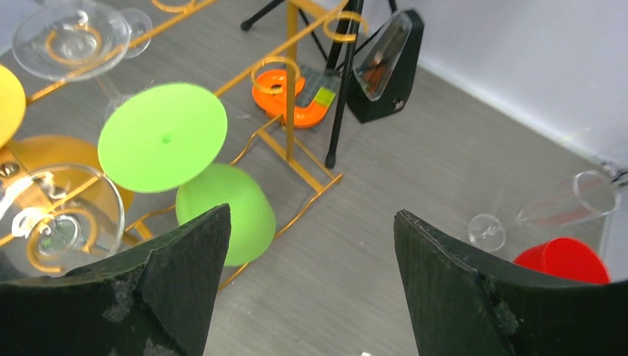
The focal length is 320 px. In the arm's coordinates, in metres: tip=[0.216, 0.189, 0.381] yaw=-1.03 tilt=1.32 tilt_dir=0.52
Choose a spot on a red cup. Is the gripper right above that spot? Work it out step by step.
Red cup: pixel (563, 259)
Going straight down, the gripper lands at: (288, 293)
Error right in the image: about 0.344 m
Error up in the image: about 0.033 m
Image right, in the arm's axes = (cos(yaw), sin(yaw)) = (cos(-1.03), sin(-1.03)) = (0.515, -0.857)
Image up, in the arm's axes = (-sin(yaw), cos(yaw)) = (0.857, 0.515)
Move = error right * image right + error up * image up = 0.344 * (0.515, -0.857) + 0.033 * (0.857, 0.515) = (0.205, -0.278) m
New position = tip + move = (0.216, 0.189) + (0.205, -0.278) = (0.421, -0.089) m
Distance to move = sqrt(0.205^2 + (-0.278)^2) = 0.345 m
Lined up (within 0.02 m)? 0.345 >= 0.02, so no
